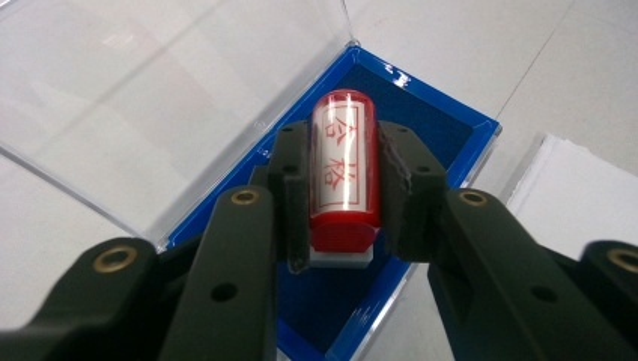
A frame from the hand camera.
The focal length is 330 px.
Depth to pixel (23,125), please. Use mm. about 171 mm
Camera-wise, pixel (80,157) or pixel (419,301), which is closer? pixel (419,301)
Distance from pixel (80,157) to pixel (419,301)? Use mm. about 175 mm
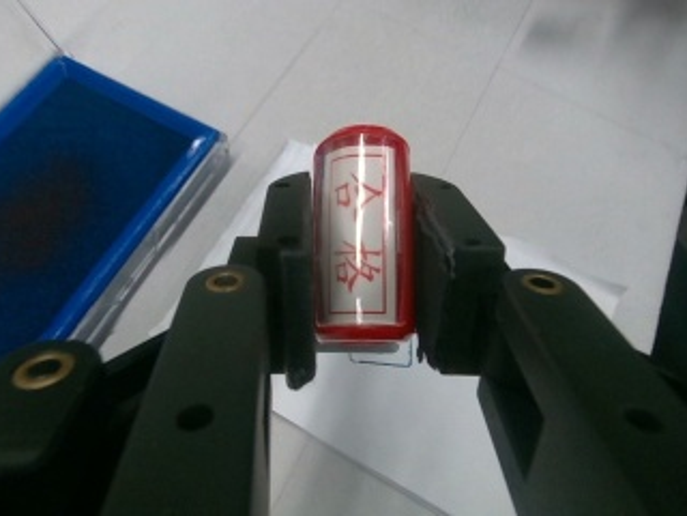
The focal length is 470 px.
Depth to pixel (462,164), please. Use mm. about 220 mm
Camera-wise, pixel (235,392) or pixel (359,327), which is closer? pixel (235,392)
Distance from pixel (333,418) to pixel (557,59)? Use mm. about 222 mm
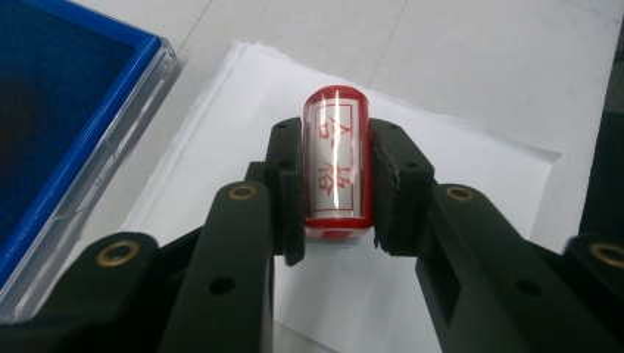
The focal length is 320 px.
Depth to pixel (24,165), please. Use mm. about 123 mm
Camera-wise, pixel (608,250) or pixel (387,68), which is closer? pixel (608,250)
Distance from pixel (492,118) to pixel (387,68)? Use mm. about 55 mm
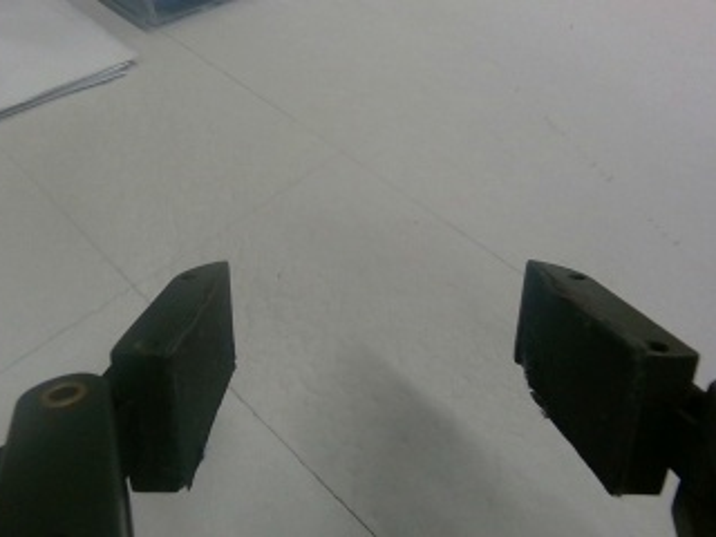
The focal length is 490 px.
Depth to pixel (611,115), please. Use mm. about 231 mm
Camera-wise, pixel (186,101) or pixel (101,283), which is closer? pixel (101,283)
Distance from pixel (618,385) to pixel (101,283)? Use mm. about 132 mm
